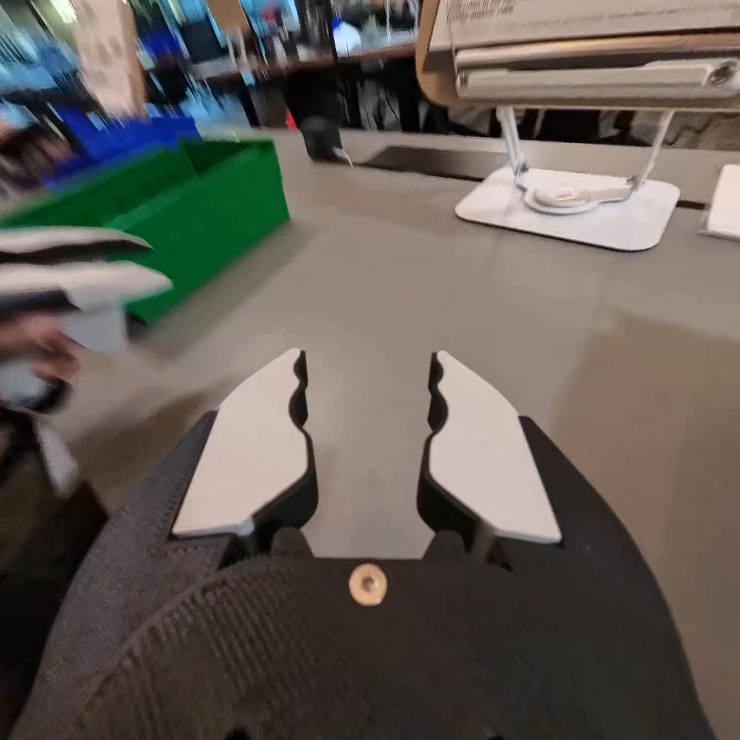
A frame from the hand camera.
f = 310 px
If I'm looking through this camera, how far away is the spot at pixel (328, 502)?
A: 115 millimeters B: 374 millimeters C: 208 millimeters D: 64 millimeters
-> C
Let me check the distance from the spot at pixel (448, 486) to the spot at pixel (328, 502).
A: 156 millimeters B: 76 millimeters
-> A
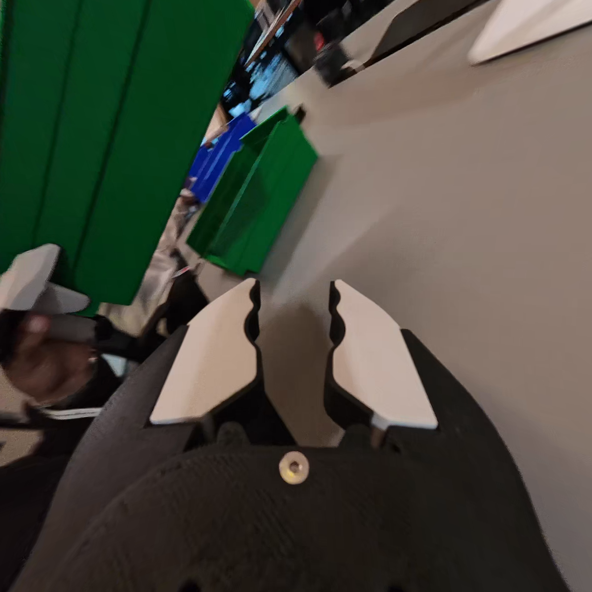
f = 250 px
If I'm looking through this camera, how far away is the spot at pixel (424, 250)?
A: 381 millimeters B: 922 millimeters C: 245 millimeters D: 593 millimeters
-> C
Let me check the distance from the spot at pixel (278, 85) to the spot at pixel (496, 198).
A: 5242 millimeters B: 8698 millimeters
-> A
